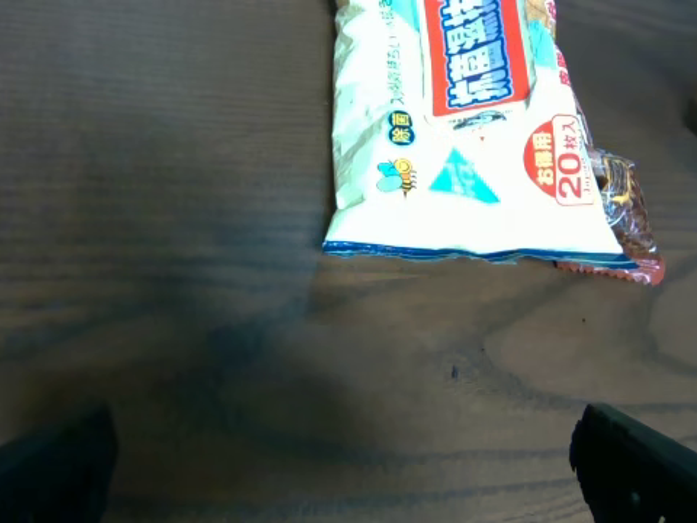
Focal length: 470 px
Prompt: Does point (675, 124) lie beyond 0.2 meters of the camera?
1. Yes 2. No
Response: 1

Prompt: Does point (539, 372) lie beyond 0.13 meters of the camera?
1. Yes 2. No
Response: 1

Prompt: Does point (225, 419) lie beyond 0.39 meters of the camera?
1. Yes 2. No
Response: 2

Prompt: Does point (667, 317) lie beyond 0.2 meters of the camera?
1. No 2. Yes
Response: 2

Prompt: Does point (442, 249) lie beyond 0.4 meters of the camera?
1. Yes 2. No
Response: 2

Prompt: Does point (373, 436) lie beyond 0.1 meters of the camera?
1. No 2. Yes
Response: 2

